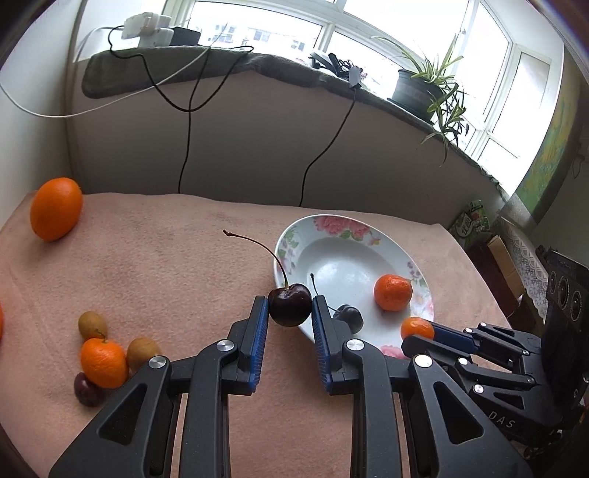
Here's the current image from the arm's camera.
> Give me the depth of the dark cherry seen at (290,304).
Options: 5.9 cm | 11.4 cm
11.4 cm
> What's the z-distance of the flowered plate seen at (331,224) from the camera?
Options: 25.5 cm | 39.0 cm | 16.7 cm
25.5 cm
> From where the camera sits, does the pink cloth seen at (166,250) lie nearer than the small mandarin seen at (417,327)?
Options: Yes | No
No
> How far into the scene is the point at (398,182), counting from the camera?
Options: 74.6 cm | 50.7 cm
50.7 cm
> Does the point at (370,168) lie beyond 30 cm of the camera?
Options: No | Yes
Yes
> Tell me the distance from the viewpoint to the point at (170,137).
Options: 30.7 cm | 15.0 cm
30.7 cm
